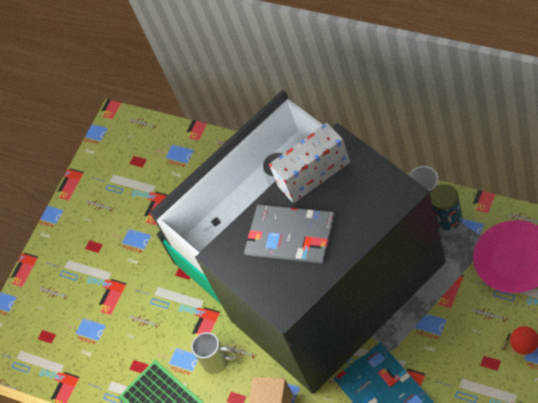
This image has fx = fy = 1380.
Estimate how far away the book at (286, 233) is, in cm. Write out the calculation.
Real size ~ 18.7 cm
Edge pixels: (250, 229), (329, 238)
Size in the image = sqrt((329 - 250)**2 + (238 - 229)**2) = 80 px
Depth = focal length * real size / size in the image = 1380 * 18.7 / 80 = 322.6 cm
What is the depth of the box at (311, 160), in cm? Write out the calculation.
Real size ~ 18.4 cm
Edge pixels: (278, 185), (342, 139)
Size in the image = sqrt((342 - 278)**2 + (185 - 139)**2) = 79 px
Depth = focal length * real size / size in the image = 1380 * 18.4 / 79 = 321.4 cm
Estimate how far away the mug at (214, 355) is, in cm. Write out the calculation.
Real size ~ 10.5 cm
Edge pixels: (196, 337), (226, 366)
Size in the image = sqrt((226 - 196)**2 + (366 - 337)**2) = 42 px
Depth = focal length * real size / size in the image = 1380 * 10.5 / 42 = 345.0 cm
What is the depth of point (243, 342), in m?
3.437
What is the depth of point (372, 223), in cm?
312.9
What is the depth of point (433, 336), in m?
3.331
